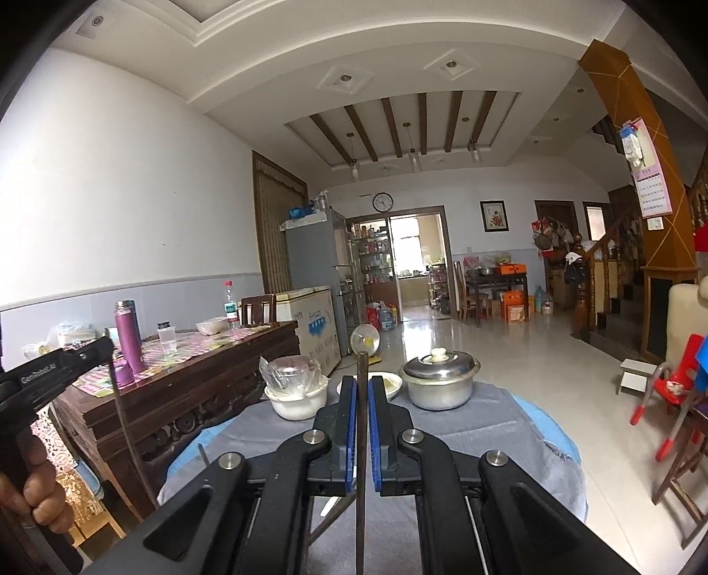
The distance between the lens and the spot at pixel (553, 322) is 3219 mm.
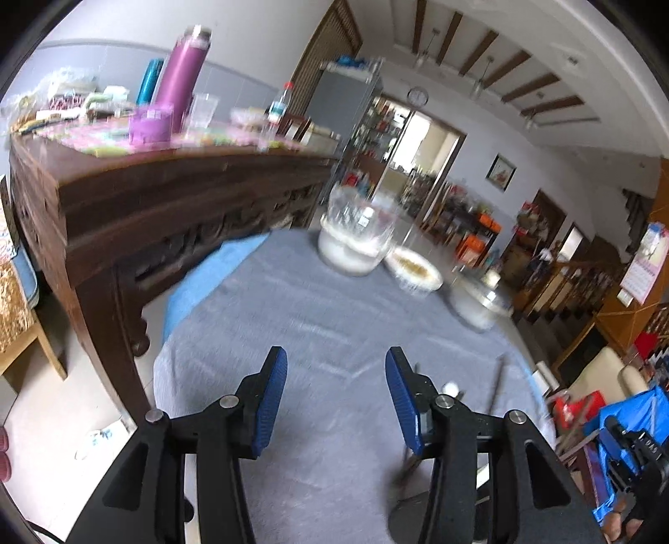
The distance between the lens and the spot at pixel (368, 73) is 2120 mm.
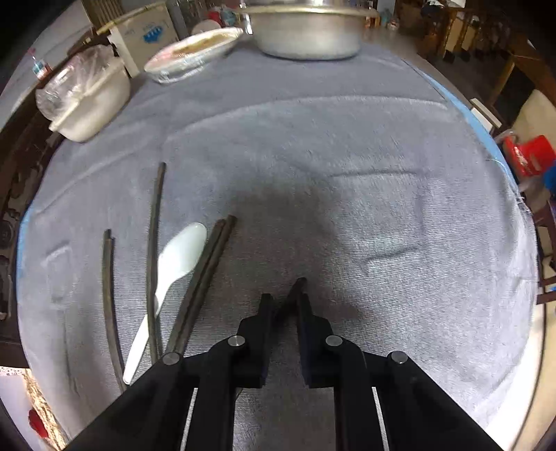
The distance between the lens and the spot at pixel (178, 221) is 142 mm.
